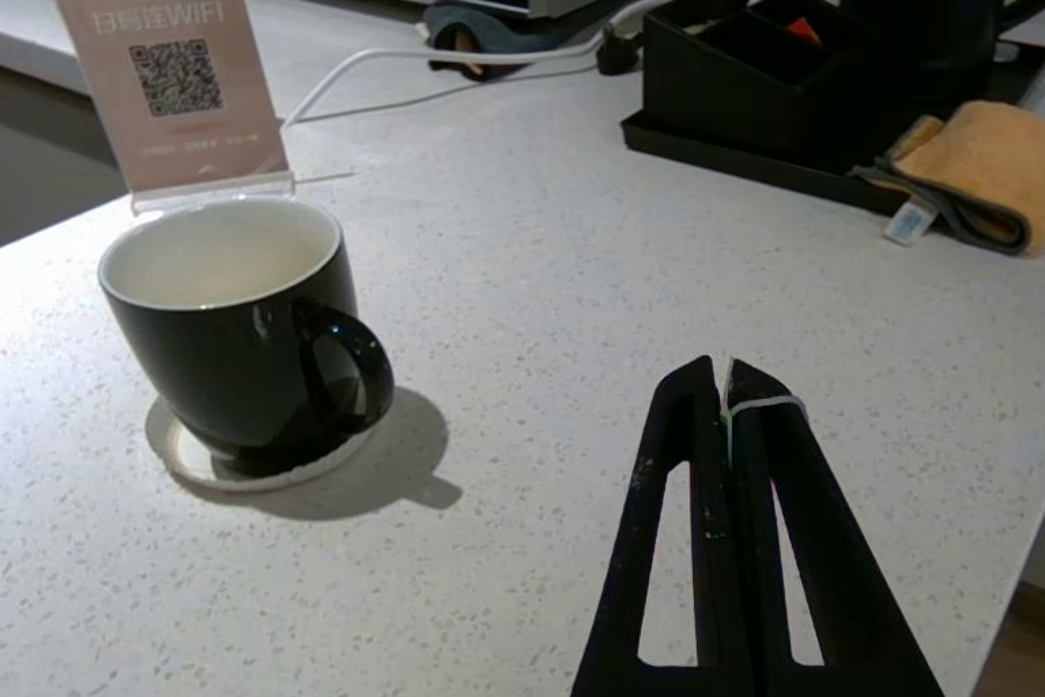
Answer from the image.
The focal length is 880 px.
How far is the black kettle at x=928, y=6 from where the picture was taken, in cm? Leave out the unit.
66.8
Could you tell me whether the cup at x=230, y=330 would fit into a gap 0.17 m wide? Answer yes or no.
Yes.
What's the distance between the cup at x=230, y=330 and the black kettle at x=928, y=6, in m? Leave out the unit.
0.583
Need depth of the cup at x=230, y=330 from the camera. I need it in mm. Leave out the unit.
324
